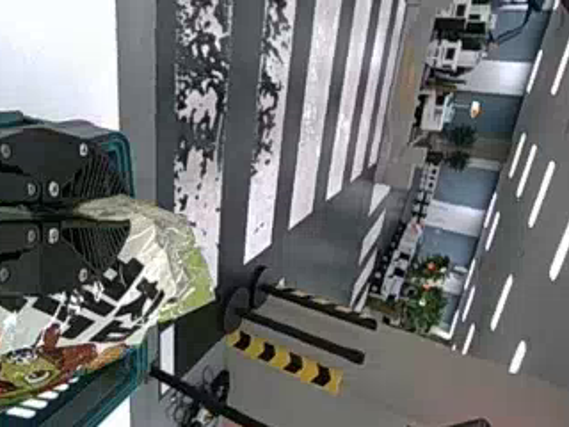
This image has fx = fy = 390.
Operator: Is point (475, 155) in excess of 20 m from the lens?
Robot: nope
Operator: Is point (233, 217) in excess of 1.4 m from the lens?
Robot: yep
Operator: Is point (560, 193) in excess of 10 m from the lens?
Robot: nope
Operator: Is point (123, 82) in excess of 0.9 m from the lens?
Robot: yep
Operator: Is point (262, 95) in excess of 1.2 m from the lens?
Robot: yep
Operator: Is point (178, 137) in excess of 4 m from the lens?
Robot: nope
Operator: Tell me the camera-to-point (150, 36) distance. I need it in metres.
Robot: 1.36
